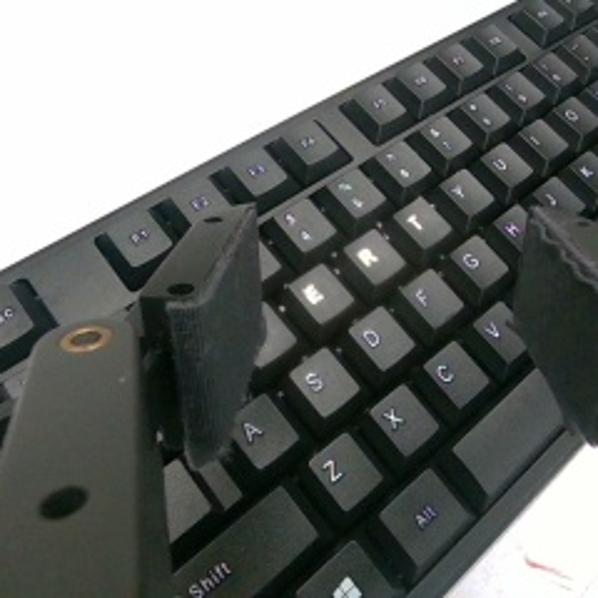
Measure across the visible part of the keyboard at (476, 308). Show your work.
Actual size ≈ 13.0 cm
Edge pixels: (357, 84), (559, 465)
Size in the image = √((559 − 357)² + (465 − 84)²) = 431 px
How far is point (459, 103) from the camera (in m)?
0.18
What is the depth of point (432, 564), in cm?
12.2
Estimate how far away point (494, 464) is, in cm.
13.2
